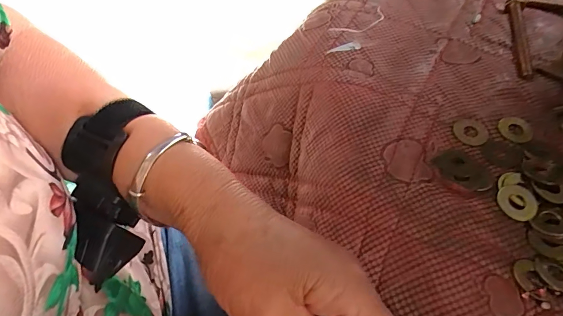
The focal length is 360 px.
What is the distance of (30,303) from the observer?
0.476 feet

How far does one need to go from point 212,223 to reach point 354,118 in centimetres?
14.6

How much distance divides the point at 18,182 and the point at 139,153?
5.7cm

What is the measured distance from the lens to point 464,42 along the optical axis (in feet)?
1.097

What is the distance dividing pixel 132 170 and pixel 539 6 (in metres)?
0.423

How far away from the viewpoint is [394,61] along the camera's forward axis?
0.314 metres

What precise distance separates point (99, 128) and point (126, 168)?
0.093ft

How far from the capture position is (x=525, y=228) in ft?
0.744

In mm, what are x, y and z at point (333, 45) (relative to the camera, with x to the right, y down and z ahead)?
(47, -103, 329)

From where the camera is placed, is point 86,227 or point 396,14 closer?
point 86,227

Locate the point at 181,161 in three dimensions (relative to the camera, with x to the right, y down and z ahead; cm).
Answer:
(-5.5, 0.2, 19.9)

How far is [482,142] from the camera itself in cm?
26.8

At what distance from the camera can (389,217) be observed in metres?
0.231

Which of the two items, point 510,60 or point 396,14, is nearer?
point 510,60

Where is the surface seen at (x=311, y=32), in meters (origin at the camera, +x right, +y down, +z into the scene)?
(0.029, -0.124, 0.354)

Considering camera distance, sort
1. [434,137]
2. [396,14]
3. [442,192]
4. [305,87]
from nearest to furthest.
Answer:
[442,192] < [434,137] < [305,87] < [396,14]

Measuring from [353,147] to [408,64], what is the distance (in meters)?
0.107

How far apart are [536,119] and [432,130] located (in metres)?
0.090

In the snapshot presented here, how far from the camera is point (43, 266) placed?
0.156 m

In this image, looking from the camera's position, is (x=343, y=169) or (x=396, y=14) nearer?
(x=343, y=169)

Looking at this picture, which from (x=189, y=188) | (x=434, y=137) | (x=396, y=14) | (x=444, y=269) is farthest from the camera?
(x=396, y=14)

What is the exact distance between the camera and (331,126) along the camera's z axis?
27.9 cm

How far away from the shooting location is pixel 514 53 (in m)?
0.328
